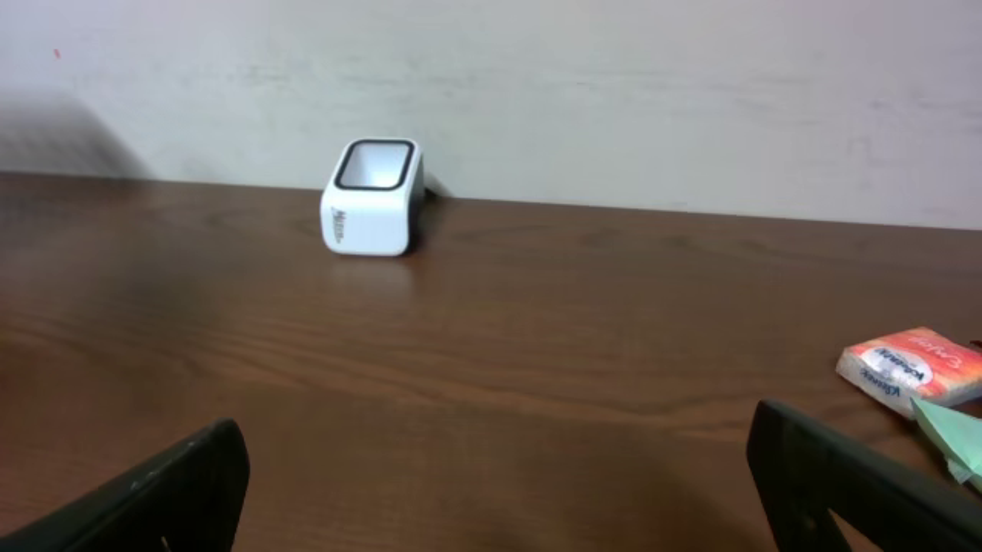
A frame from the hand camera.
The left/right displacement of the orange packet seen at (x=912, y=365) relative to the tool tip is 28.6 cm right.
Looking at the green packet seen at (x=958, y=430) and the scanner, the one closer to the robot's fingers is the green packet.
